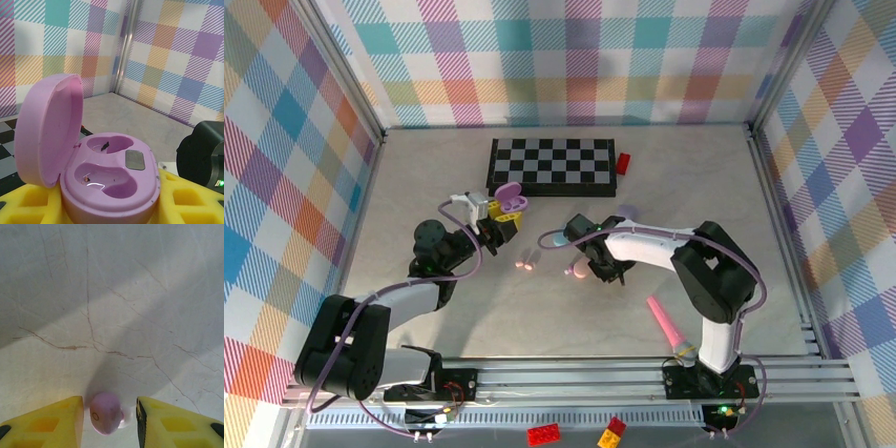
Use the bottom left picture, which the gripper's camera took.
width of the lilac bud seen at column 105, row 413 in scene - 16 millimeters
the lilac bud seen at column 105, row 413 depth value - 90 millimeters
